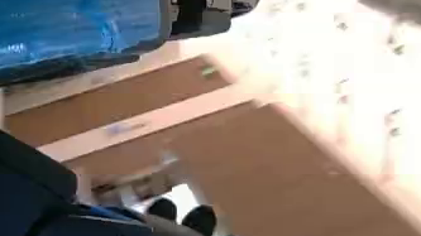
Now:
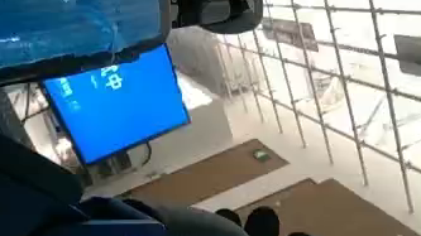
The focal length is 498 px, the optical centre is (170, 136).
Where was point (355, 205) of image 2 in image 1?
[291, 131]
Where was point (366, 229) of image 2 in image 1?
[297, 155]
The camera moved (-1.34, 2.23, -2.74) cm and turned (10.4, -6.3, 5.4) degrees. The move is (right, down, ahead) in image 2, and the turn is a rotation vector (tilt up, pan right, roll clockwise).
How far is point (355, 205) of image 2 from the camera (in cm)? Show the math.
Same point in image 1: (291, 131)
Lens distortion: small
With the camera's turn undone = (291, 131) rotated by (-10.4, 6.3, -5.4) degrees = (356, 209)
Parallax in y = 209 − 205 = 4 px, too small to triangulate
Depth ≈ 348.0 cm
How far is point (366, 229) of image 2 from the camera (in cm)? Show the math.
Same point in image 1: (297, 155)
Lens distortion: small
With the camera's turn undone = (297, 155) rotated by (-10.4, 6.3, -5.4) degrees = (367, 234)
Parallax in y = 234 − 229 = 5 px, too small to triangulate
Depth ≈ 317.9 cm
